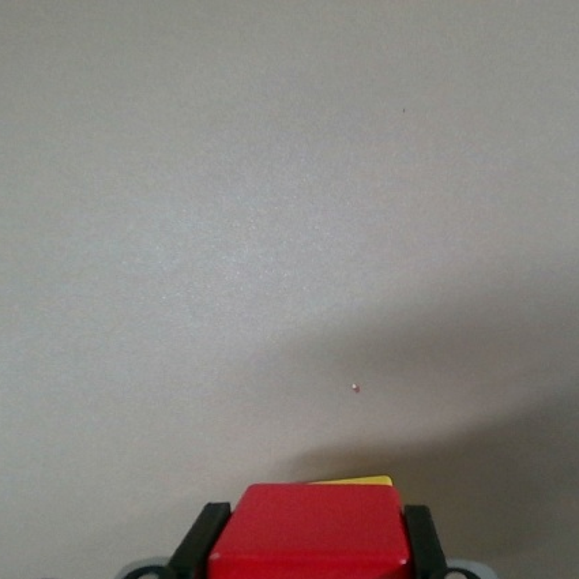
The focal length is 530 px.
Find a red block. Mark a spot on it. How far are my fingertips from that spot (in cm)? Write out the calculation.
Where the fingertips would meet: pixel (315, 532), depth ≈ 16.4 cm
Red block: pixel (307, 559), depth ≈ 12.2 cm
Ahead = object depth - fingertip depth = 12.2 - 16.4 = -4.2 cm
Right of the fingertips ≈ 0.1 cm
Down from the fingertips ≈ -1.0 cm
Total distance = √(ahead² + right² + down²) = √((-4.2)² + 0.1² + (-1.0)²) = 4.3 cm
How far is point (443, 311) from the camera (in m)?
0.232
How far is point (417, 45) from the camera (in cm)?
22.2
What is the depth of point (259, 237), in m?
0.230
